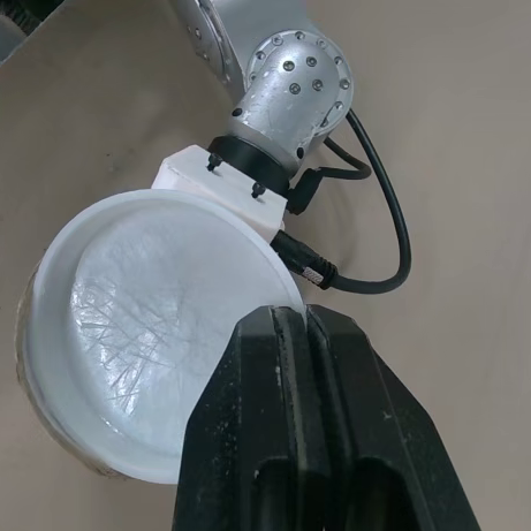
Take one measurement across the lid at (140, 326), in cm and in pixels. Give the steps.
Physical size: about 6.8 cm
Edge pixels: (57, 438), (228, 210)
Size in pixels = sqrt((228 - 57)^2 + (438 - 210)^2) = 285 px
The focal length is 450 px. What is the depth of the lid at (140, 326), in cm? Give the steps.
Distance = focal length * physical size / size in pixels = 450 * 6.8 / 285 = 10.7 cm
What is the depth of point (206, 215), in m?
0.108
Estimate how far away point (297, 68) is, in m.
0.219
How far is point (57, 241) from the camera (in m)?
0.107
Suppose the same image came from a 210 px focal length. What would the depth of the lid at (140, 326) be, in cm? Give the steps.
Distance = focal length * physical size / size in pixels = 210 * 6.8 / 285 = 5.0 cm
